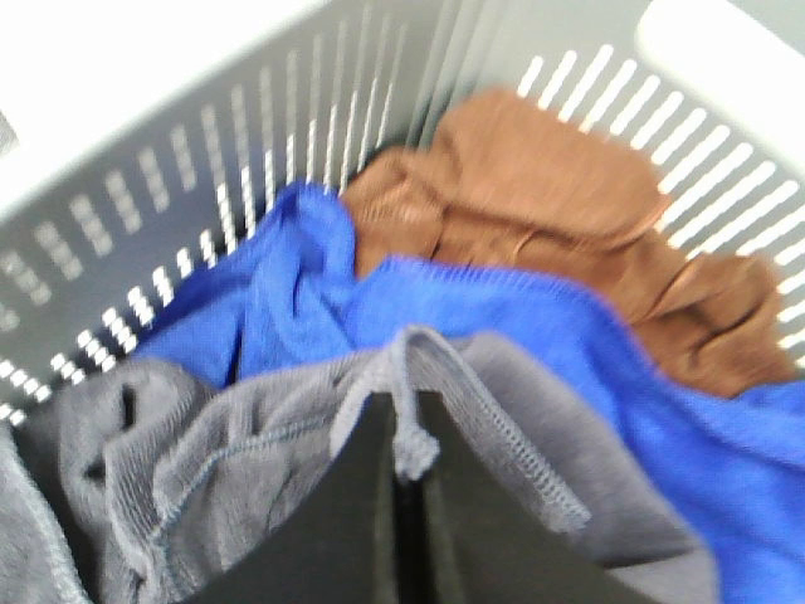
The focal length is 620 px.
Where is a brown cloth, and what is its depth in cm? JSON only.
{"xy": [510, 189], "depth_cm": 25.3}
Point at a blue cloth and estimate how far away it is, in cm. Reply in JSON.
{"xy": [283, 302], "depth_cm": 22.8}
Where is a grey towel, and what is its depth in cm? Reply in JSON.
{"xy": [180, 475], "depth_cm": 18.8}
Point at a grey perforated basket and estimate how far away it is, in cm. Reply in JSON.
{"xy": [361, 78], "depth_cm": 22.4}
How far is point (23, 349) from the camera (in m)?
0.178
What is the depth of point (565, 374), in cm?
26.1
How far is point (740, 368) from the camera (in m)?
0.252
